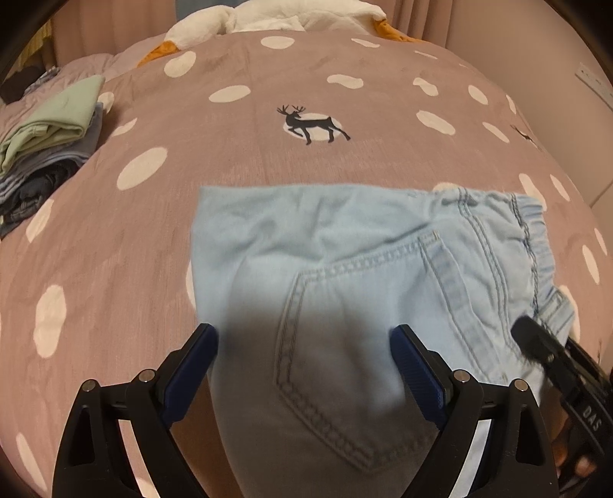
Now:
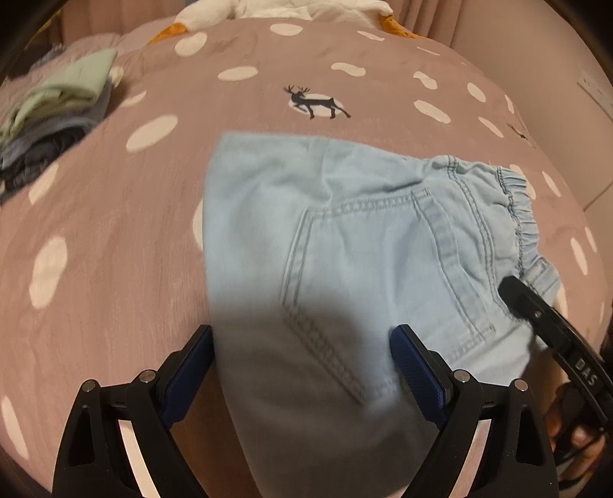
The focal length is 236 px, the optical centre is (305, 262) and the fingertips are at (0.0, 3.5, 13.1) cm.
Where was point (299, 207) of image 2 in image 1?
[293, 270]
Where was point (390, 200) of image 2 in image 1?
[394, 252]
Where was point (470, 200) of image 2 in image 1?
[483, 241]
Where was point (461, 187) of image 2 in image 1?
[473, 226]
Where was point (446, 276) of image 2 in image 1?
[457, 328]
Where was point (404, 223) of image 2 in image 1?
[410, 275]
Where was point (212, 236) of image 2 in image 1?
[204, 308]
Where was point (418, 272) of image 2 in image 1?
[425, 329]
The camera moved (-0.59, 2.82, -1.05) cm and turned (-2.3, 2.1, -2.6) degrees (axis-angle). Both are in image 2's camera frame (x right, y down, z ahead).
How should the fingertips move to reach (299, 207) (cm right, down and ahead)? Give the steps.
Same point in image 1: (293, 270)
Lens distortion: small
Corrected for the turn = (293, 270) rotated by (2.3, -2.1, 2.6) degrees = (284, 260)
Disparity in y = 260 − 207 = 53 px
Pixels from centre = 260 − 262 = -2 px
Depth = (focal length × move down − pixels from centre × move ahead) / disparity = (236 × 2.82 − (-2) × (-1.05)) / 53 = (665.52 − 2.1) / 53 = 663.42 / 53 = 12.5 cm
Right of the camera = (x − centre x) × depth / focal length = (299 − 305) × 12.5 / 236 = -0.3 cm
Down from the camera = (y − centre y) × depth / focal length = (207 − 262) × 12.5 / 236 = -2.9 cm
Offset = (right, down, depth) − fingertips = (-0.3, -2.9, 12.5) − (0.0, 3.5, 13.1) = (-0.3, -6.4, -0.6) cm
Between the fingers? no
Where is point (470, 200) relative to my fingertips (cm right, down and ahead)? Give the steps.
Same point in image 1: (483, 241)
Lens distortion: too large to triangulate
Depth ≈ 12.5 cm
Right of the camera ≈ 11.0 cm
Down from the camera ≈ -4.1 cm
Offset = (right, down, depth) − fingertips = (11.0, -4.1, 12.5) − (0.0, 3.5, 13.1) = (11.0, -7.6, -0.6) cm
Between the fingers? no
